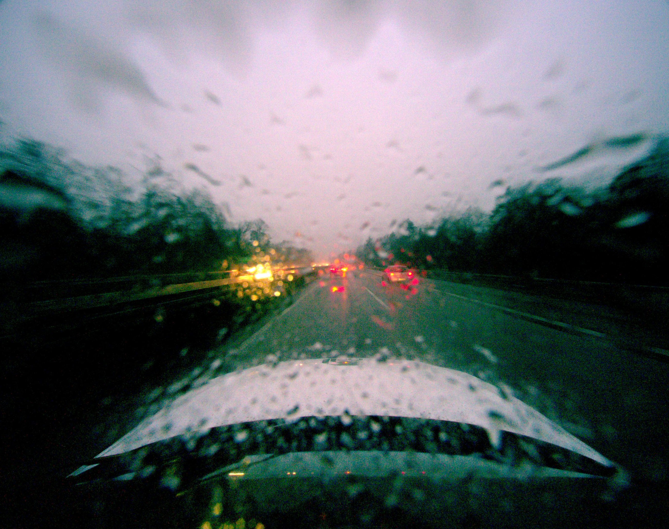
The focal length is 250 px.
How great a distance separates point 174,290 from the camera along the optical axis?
19.7ft

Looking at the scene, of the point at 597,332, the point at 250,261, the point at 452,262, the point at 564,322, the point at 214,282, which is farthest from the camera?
the point at 250,261

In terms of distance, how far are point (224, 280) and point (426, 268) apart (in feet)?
39.7

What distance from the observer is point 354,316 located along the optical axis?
741cm

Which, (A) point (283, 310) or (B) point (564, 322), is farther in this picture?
(A) point (283, 310)

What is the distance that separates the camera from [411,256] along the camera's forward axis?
16154 mm

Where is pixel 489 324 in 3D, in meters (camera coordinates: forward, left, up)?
(6.06, -3.64, -1.47)

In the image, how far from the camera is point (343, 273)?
2600 cm

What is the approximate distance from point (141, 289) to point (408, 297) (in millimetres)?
14051

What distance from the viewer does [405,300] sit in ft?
52.8

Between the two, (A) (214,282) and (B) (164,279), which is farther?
(A) (214,282)

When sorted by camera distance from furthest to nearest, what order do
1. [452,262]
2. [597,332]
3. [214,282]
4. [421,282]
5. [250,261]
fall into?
[250,261] > [452,262] > [421,282] > [214,282] > [597,332]

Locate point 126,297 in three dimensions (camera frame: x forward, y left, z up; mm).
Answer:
(4796, 4075, -657)

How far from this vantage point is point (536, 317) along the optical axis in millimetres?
6853

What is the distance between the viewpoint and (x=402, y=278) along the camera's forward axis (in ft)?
52.9

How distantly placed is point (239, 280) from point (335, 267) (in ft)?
53.9

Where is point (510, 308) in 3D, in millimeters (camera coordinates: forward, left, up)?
(8172, -5579, -1466)

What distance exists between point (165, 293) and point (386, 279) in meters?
12.7

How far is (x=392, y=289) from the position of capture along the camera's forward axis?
16322 millimetres

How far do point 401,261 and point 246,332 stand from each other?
1226 centimetres

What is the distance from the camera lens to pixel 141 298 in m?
5.53

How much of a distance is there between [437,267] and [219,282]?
20.4 m

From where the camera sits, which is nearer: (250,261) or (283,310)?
(283,310)
